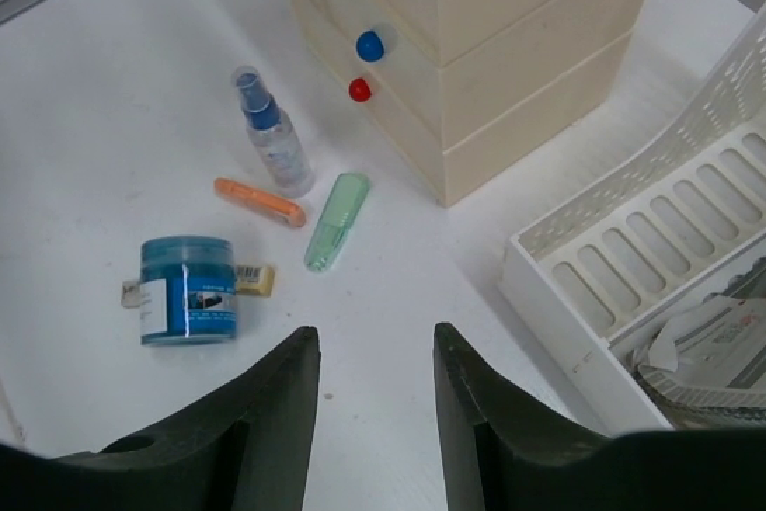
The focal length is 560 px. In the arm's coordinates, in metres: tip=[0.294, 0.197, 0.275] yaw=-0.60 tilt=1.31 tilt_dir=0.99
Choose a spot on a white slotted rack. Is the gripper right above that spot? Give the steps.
White slotted rack: at (688, 205)
Going straight down, the gripper lands at: (420, 448)
Gap right in the image ~ 0.210 m
Gap up in the image ~ 0.171 m
Image right, in the arm's axes = (cos(yaw), sin(yaw)) = (cos(-0.60), sin(-0.60)) = (0.825, -0.565)
Image up, in the arm's axes = (-sin(yaw), cos(yaw)) = (0.565, 0.825)
Move = gap right * image right + gap up * image up = 0.210 * (0.825, -0.565) + 0.171 * (0.565, 0.825) = (0.270, 0.022) m
Target = tip + move = (0.294, 0.197) + (0.270, 0.022) = (0.564, 0.219) m
Distance to move = sqrt(0.270**2 + 0.022**2) = 0.271 m
Lined up (within 0.02 m)? 0.271 >= 0.02, so no
